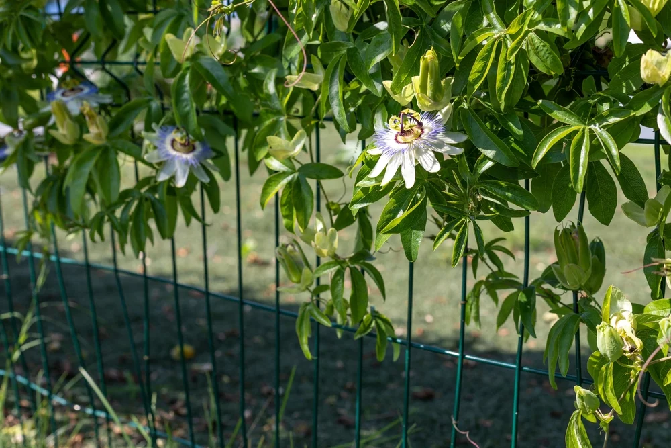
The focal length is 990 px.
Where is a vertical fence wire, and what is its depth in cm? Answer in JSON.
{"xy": [130, 332], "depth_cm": 113.8}
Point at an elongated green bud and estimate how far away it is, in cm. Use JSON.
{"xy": [64, 124], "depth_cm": 98.6}
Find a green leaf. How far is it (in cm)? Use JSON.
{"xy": [338, 94], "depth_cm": 79.2}
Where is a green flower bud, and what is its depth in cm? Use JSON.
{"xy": [572, 256], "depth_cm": 77.8}
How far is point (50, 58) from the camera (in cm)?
104.4
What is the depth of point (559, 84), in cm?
77.9
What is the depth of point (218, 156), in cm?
94.7
